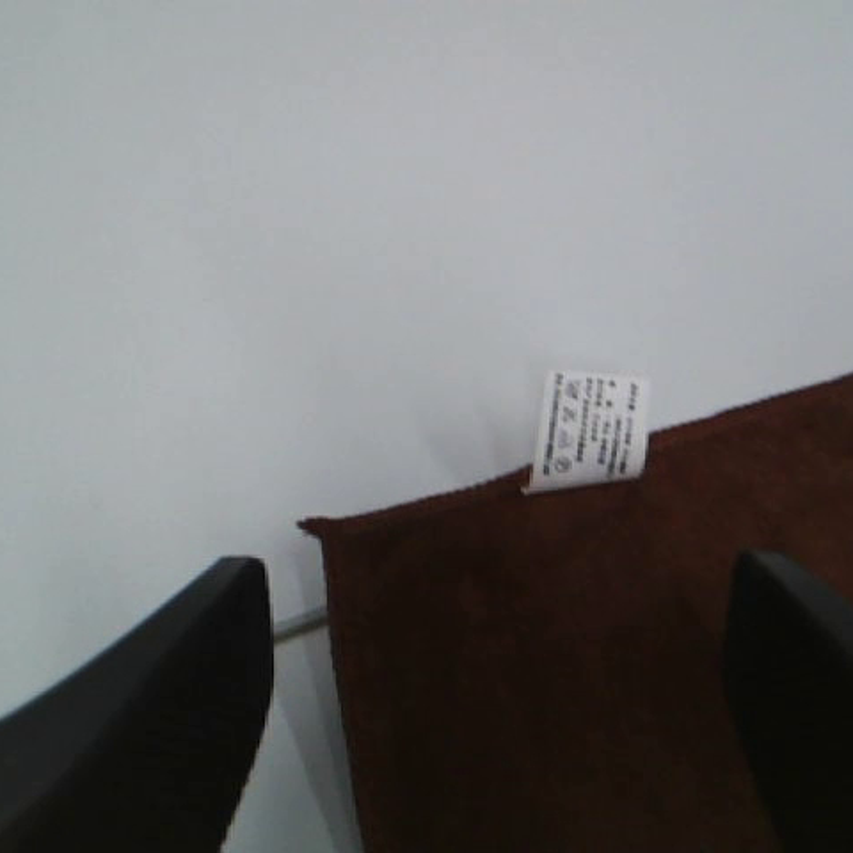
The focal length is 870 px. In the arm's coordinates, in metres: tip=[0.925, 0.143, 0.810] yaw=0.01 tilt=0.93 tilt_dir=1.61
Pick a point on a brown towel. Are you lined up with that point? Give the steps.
Brown towel: pixel (526, 644)
Spot straight below the gripper: (503, 744)
Gap right in the picture ~ 0.005 m
Gap up in the picture ~ 0.022 m
Picture right, in the arm's axes = (cos(yaw), sin(yaw)) = (cos(0.01), sin(0.01)) = (1.000, 0.010)
Picture up, in the arm's axes = (-sin(yaw), cos(yaw)) = (-0.010, 1.000)
Move = gap right * picture right + gap up * picture up = 0.005 * (1.000, 0.010) + 0.022 * (-0.010, 1.000) = (0.005, 0.022) m
Target = tip + move = (0.925, 0.143) + (0.005, 0.022) = (0.930, 0.165) m
Length of the move = sqrt(0.005**2 + 0.022**2) = 0.023 m
Lined up (within 0.02 m)? 0.023 >= 0.02, so no
